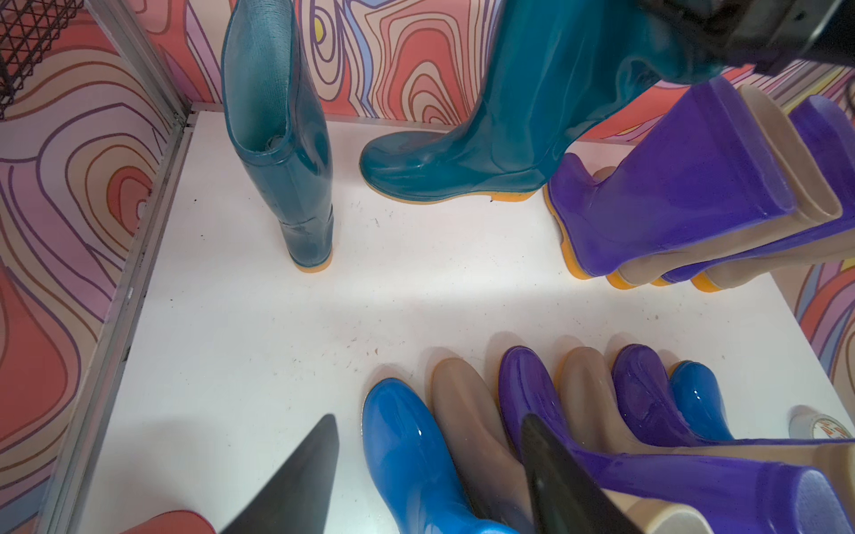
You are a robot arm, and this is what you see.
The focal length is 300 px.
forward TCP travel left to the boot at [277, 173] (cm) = 16.3
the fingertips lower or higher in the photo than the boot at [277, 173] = lower
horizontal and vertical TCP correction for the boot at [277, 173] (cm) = left: 11.2, then up: 4.4
